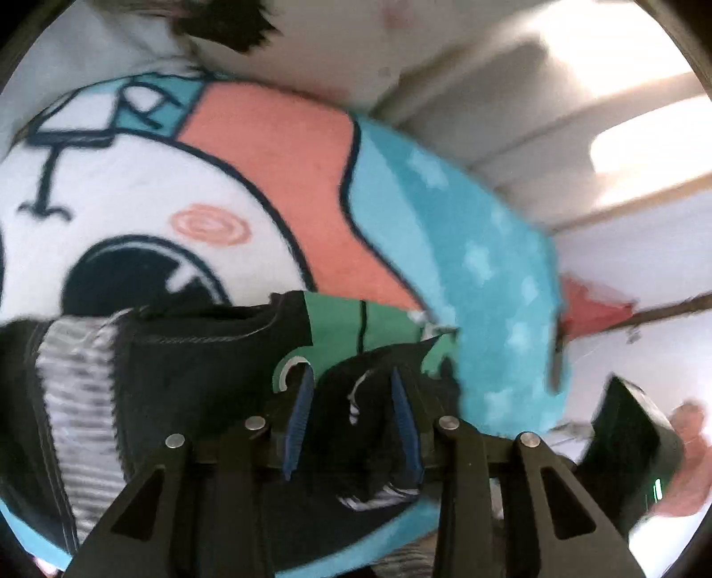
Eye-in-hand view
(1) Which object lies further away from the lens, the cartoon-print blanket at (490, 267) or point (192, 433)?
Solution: cartoon-print blanket at (490, 267)
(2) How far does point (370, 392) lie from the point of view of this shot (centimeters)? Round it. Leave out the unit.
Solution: 14
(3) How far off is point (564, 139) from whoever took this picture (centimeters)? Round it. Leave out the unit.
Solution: 23
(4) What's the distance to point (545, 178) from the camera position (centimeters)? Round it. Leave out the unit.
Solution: 32
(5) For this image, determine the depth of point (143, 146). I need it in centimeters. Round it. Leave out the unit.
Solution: 11
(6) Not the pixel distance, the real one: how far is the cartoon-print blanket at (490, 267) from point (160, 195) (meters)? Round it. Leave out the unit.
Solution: 0.32
